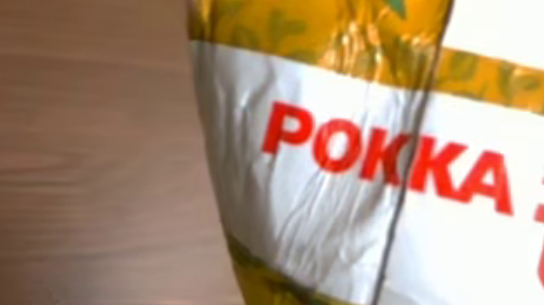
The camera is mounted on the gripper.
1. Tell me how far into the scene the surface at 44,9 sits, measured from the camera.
Its depth is about 53.9 centimeters.
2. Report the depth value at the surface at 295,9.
6.7 centimeters, roughly.
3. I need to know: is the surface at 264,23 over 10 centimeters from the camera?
no
